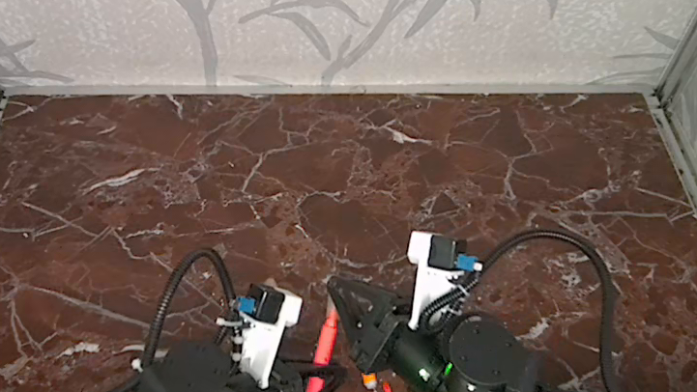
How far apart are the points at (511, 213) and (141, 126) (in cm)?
61.6
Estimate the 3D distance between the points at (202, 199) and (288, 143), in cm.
17.5
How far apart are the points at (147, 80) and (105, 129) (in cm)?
12.9
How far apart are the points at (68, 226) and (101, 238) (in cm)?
5.7
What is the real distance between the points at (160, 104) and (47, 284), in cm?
37.2
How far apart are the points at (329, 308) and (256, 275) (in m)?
0.291
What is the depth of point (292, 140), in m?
1.175
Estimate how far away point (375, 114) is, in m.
1.213
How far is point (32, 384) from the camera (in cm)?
90.7
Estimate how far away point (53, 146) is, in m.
1.167
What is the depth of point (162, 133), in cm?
118.5
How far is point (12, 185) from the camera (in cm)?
111.2
